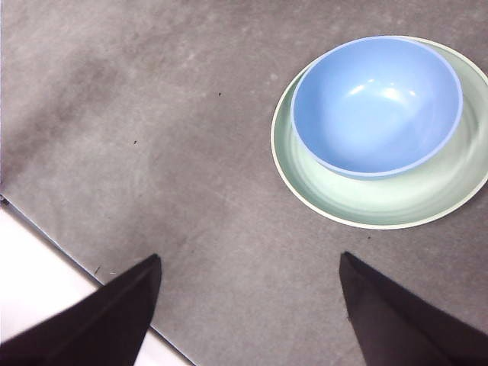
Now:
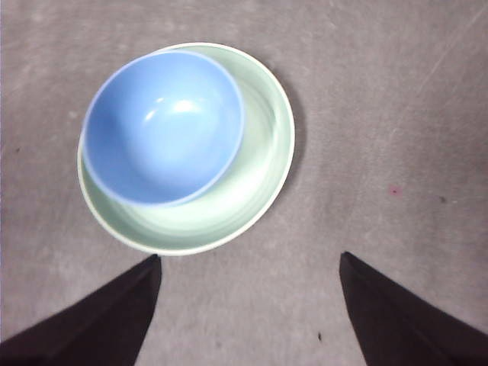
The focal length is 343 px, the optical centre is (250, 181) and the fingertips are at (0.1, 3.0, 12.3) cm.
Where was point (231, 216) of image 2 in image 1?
[397, 209]
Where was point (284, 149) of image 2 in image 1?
[480, 163]
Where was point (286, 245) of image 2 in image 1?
[448, 257]
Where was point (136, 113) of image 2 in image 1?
[340, 88]
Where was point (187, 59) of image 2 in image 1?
[411, 48]
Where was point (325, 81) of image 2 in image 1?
out of view
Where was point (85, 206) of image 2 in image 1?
[262, 155]
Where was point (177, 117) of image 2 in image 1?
[375, 102]
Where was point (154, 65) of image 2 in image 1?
[375, 47]
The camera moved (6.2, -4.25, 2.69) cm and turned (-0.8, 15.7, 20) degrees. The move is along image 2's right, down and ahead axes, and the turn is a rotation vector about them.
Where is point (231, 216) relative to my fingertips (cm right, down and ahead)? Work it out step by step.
Match in image 1: (397, 209)
Lens distortion: small
With the camera's turn undone = (397, 209) rotated by (0.8, -15.7, -20) degrees = (297, 170)
Disparity in x = 297 − 231 = 66 px
Pixels from centre = 297 − 250 = 47 px
Depth = (focal length × move right − pixels from centre × move ahead) ÷ disparity = (343 × 6.2 − 47 × 2.69) ÷ 66 = (2126.6 − 126.43) ÷ 66 = 2000.17 ÷ 66 = 30.3 cm
Right of the camera = (x − centre x) × depth ÷ focal length = (231 − 250) × 30.3 ÷ 343 = -1.7 cm
Down from the camera = (y − centre y) × depth ÷ focal length = (216 − 181) × 30.3 ÷ 343 = 3.1 cm
From the fingertips = (right, down, depth) − fingertips = (-1.7, 3.1, 30.3) − (0.1, 3.0, 12.3) = (-1.8, 0.1, 18.0) cm
Between the fingers? no
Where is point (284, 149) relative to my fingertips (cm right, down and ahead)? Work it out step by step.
Match in image 1: (480, 163)
Lens distortion: small
With the camera's turn undone = (480, 163) rotated by (0.8, -15.7, -20) degrees = (347, 107)
Disparity in x = 347 − 284 = 63 px
Pixels from centre = 347 − 250 = 97 px
Depth = (focal length × move right − pixels from centre × move ahead) ÷ disparity = (343 × 6.2 − 97 × 2.69) ÷ 63 = (2126.6 − 260.93) ÷ 63 = 1865.67 ÷ 63 = 29.6 cm
Right of the camera = (x − centre x) × depth ÷ focal length = (284 − 250) × 29.6 ÷ 343 = 2.9 cm
Down from the camera = (y − centre y) × depth ÷ focal length = (149 − 181) × 29.6 ÷ 343 = -2.8 cm
From the fingertips = (right, down, depth) − fingertips = (2.9, -2.8, 29.6) − (0.1, 3.0, 12.3) = (2.8, -5.8, 17.3) cm
Between the fingers? no
